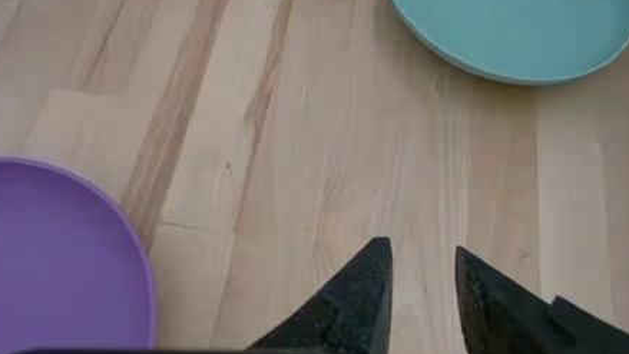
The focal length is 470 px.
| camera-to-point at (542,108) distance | 31.4 centimeters |
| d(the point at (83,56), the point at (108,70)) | 2.1 centimeters |
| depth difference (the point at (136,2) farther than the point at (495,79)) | 5.5 centimeters |
